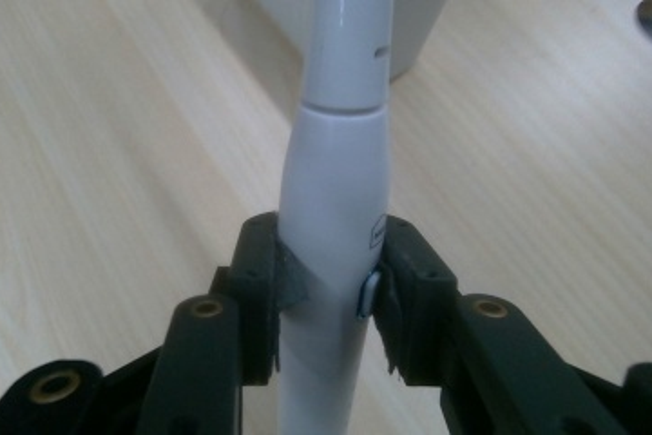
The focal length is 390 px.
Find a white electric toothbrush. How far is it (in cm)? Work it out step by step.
Position in the image: (334, 194)
Edge pixels: (279, 213), (383, 221)
Span in the image = sqrt((383 - 279)^2 + (221 - 213)^2) = 104 px
Real span: about 2.3 cm
Depth = focal length * real span / span in the image = 390 * 2.3 / 104 = 8.6 cm
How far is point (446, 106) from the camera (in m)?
0.249
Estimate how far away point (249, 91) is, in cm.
24.7
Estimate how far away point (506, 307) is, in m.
0.070
